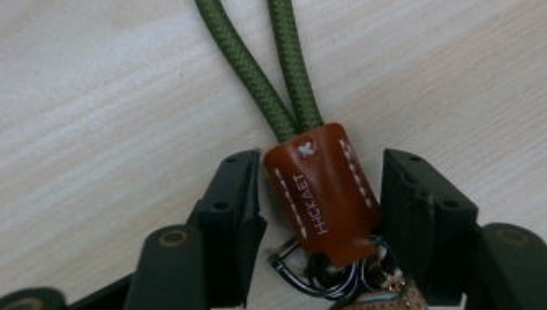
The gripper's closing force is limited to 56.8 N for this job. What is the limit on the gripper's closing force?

The closing force is limited to 56.8 N.

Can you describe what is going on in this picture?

A black two-fingered gripper is positioned around a brown leather piece with pale stitching, which is attached to a green braided cord. Metal rings or clasps hang from its lower end. Everything is set against a light surface with a wood-like grain.

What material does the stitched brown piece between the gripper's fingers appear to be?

It appears to be made of leather.

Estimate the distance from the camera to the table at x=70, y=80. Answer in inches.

Approx. 4.2 inches

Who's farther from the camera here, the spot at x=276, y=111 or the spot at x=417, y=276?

The spot at x=276, y=111

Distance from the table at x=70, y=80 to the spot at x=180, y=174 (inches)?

Approx. 1.7 inches

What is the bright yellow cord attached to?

The cord is green rather than yellow, and it is attached to a brown leather piece.

